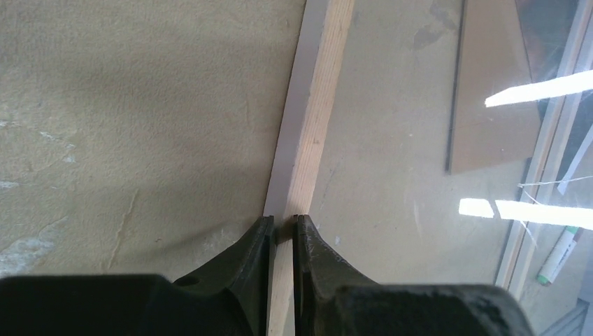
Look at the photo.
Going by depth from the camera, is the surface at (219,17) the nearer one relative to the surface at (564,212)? Yep.
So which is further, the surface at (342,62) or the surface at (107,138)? surface at (342,62)
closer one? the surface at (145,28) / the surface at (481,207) surface at (145,28)
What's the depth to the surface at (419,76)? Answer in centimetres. 21.2
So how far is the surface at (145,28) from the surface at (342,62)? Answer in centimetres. 10.2
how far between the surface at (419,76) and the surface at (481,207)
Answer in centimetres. 16.4
